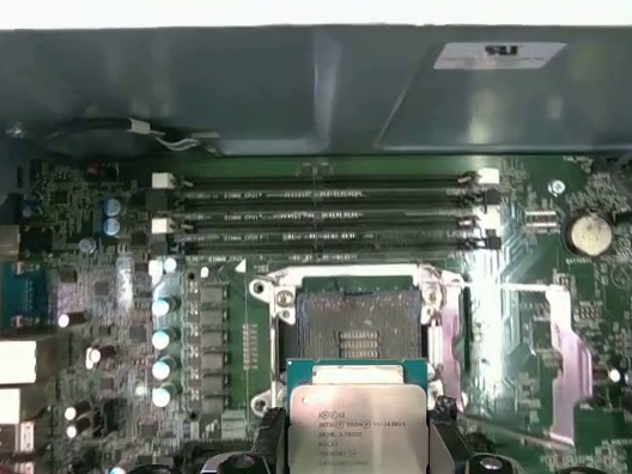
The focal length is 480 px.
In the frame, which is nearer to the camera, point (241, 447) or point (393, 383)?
point (393, 383)

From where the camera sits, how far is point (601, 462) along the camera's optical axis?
0.23 meters

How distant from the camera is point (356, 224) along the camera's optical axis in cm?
22.8

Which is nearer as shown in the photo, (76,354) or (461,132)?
(461,132)

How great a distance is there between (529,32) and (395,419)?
113 millimetres

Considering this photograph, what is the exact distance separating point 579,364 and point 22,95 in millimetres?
222

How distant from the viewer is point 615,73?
0.13 meters

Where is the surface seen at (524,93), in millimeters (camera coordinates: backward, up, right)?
(-151, 46, 67)

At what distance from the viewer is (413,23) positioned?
0.08m

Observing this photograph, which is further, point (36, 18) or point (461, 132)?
point (461, 132)

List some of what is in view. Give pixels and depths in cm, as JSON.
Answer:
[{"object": "metal-framed socket", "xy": [354, 320], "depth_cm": 22.5}, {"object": "cpu", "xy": [357, 443], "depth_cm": 14.5}]

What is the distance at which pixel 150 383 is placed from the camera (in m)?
0.23

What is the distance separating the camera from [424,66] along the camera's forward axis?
0.13 m

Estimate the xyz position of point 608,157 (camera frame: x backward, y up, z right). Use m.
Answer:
(-0.228, 0.039, 0.144)

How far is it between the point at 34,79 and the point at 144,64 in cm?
3.5

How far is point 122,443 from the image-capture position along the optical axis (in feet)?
0.74

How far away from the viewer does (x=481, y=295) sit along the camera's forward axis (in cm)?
22.8

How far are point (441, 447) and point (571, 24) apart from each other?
0.11m
